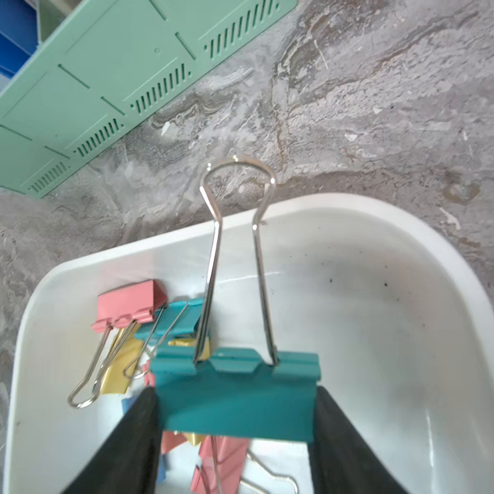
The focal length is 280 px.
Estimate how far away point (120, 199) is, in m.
0.26
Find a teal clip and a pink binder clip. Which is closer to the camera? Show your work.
Teal clip: at (231, 395), depth ≈ 8.5 cm
Pink binder clip: at (222, 451), depth ≈ 15.9 cm
Compare the depths: 8.5 < 15.9
Answer: teal clip
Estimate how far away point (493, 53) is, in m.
0.14
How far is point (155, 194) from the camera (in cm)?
23.8
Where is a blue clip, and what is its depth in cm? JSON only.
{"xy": [170, 316], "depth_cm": 19.0}
